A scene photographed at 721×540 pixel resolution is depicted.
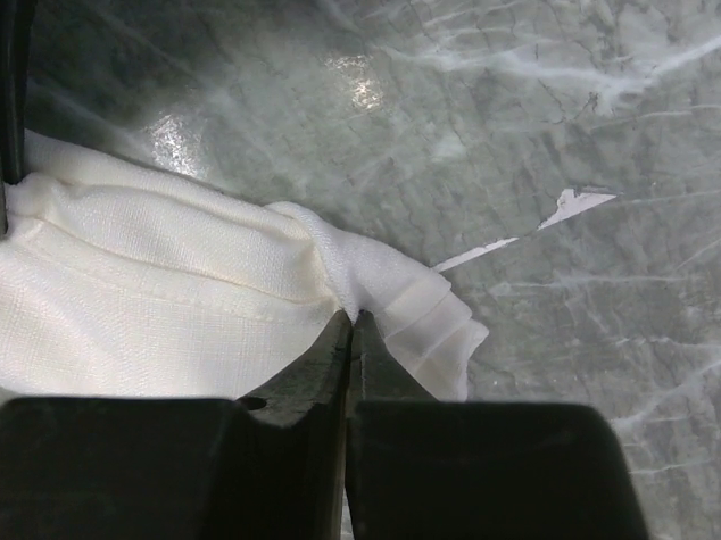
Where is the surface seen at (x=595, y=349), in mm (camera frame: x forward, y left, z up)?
(168, -90, -30)

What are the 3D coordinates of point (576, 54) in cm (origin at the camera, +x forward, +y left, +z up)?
(14.0, -6.9, 6.9)

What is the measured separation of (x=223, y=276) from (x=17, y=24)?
0.08 meters

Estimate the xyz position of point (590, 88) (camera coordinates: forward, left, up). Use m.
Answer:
(0.143, -0.075, 0.060)

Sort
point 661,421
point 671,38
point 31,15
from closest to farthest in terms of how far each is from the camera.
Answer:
point 31,15 < point 671,38 < point 661,421

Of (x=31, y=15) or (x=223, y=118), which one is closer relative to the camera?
(x=31, y=15)

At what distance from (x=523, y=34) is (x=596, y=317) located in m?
0.10

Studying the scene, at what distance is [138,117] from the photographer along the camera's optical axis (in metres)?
0.14

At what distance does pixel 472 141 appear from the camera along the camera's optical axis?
14.7cm

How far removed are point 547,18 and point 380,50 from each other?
0.05 m

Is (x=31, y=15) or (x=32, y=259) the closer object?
(x=31, y=15)

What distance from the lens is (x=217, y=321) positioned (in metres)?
0.15

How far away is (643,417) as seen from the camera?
0.18m

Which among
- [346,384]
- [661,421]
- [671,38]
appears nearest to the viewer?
[346,384]

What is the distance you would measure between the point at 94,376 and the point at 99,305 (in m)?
0.03

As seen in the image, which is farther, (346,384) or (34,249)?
(34,249)

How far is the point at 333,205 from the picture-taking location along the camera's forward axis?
0.15 m

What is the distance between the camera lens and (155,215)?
5.65 inches

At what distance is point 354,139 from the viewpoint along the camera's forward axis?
147mm

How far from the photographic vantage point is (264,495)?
4.5 cm

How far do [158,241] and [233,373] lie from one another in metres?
0.05

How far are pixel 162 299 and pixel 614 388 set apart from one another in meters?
0.17

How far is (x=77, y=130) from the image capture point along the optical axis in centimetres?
14.4
